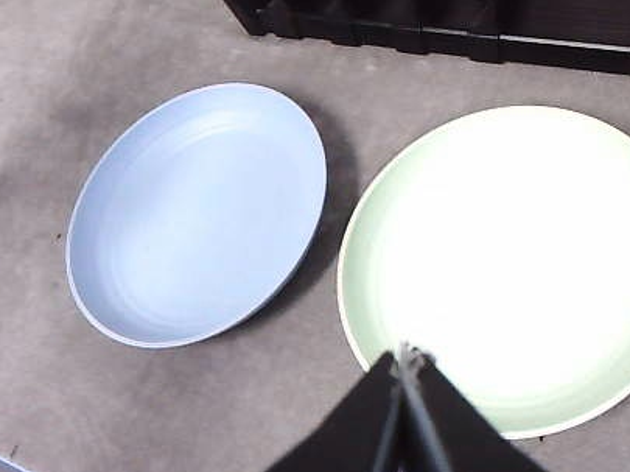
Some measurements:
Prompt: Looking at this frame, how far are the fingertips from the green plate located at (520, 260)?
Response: 11.5 inches

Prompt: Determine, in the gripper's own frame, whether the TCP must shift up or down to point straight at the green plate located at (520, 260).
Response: down

